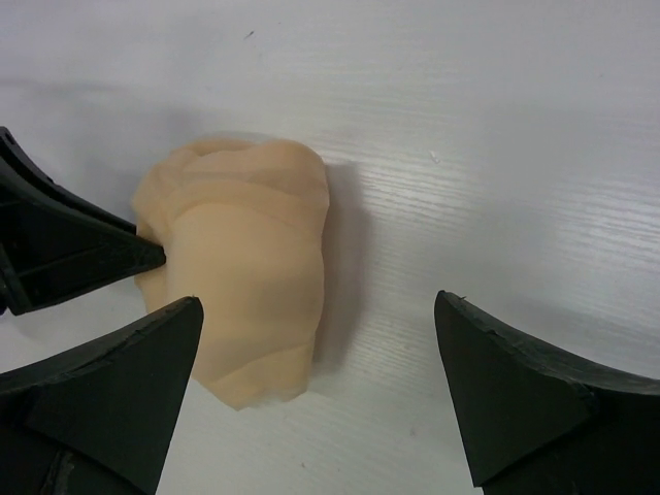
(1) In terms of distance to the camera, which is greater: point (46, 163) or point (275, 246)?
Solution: Point (46, 163)
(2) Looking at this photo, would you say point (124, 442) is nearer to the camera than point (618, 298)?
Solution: Yes
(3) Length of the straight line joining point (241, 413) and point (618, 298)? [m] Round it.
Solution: 0.24 m
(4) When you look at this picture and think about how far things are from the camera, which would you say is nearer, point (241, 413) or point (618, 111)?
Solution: Point (618, 111)
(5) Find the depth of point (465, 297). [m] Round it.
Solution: 0.22 m
